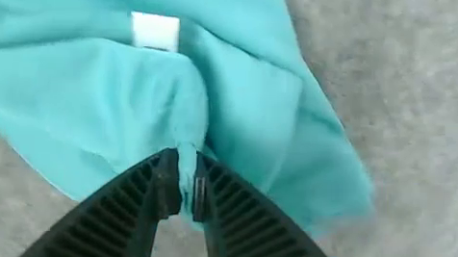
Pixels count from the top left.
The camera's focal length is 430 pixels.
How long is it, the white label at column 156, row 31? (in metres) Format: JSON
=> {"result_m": 0.016}
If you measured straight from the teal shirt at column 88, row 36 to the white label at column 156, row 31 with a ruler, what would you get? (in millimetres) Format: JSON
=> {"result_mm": 23}
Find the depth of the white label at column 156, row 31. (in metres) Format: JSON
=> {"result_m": 0.149}
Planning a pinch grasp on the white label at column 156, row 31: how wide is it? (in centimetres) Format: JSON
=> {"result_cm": 1.2}
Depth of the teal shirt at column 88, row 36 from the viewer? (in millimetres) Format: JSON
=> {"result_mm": 148}
